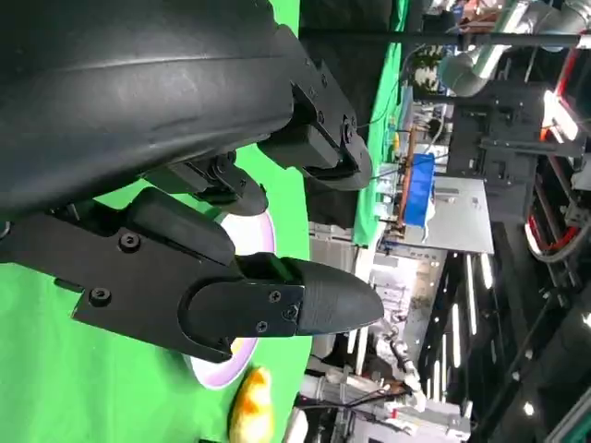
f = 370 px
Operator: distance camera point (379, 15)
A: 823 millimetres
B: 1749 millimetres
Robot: A
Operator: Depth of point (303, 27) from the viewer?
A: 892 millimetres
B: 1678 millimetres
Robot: A
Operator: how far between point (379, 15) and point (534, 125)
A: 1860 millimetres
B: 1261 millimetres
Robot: A
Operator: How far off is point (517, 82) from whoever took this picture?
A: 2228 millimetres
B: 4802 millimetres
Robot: A
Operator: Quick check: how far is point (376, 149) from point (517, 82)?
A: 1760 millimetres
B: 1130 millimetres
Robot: A
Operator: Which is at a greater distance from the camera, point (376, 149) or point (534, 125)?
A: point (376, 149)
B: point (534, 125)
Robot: B
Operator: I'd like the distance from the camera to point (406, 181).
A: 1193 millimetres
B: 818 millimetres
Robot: A
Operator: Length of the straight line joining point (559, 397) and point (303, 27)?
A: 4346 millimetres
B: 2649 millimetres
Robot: A
